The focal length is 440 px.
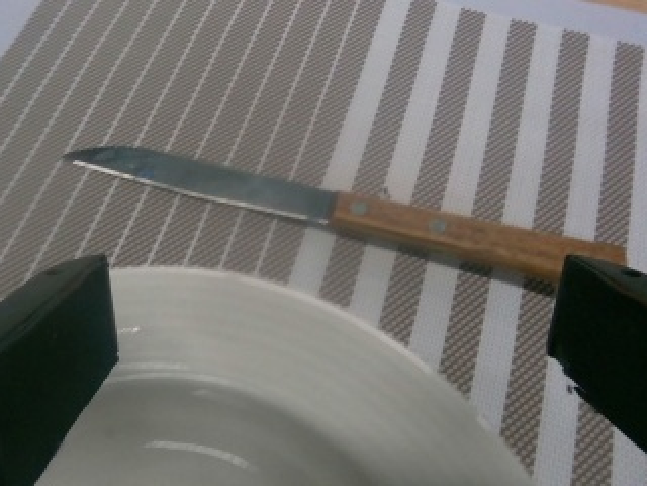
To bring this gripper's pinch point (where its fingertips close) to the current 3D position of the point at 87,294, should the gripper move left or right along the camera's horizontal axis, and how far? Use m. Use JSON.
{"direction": "left", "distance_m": 0.042}

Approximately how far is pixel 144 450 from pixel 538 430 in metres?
0.121

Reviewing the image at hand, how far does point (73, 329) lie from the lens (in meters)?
0.071

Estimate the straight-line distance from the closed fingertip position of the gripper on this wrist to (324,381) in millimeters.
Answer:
29

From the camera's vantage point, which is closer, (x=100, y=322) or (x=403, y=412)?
(x=100, y=322)

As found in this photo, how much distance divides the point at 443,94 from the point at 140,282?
0.142 m

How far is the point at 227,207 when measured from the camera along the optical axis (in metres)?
0.163

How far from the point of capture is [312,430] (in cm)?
11.3

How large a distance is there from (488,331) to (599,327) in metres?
0.073

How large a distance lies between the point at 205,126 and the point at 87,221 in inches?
2.31

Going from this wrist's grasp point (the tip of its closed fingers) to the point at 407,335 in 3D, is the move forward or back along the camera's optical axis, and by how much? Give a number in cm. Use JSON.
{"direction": "forward", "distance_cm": 3.8}

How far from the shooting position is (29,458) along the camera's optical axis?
60 mm

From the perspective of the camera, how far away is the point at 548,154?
180mm

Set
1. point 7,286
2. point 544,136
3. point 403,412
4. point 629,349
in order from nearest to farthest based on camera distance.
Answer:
1. point 629,349
2. point 403,412
3. point 7,286
4. point 544,136

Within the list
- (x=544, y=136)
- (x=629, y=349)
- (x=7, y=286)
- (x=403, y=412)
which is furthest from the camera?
(x=544, y=136)

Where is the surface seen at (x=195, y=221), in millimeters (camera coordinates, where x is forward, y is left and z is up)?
(160, 48, 8)

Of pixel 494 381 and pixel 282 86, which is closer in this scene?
pixel 494 381

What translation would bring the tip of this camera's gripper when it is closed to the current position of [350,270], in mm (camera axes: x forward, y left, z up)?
(45, -9, -3)

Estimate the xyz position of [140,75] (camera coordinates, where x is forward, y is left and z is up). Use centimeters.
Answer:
(18.2, 7.9, 7.2)

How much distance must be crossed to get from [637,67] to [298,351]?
0.637 feet

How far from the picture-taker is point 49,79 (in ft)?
0.588

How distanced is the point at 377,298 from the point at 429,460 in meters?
0.057

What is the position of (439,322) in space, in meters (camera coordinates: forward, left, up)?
(0.153, -0.039, -0.027)

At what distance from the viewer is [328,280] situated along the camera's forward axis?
15.6 cm

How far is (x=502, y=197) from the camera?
0.172 metres

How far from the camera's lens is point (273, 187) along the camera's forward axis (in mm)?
167

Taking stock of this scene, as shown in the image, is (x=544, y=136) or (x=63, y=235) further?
(x=544, y=136)
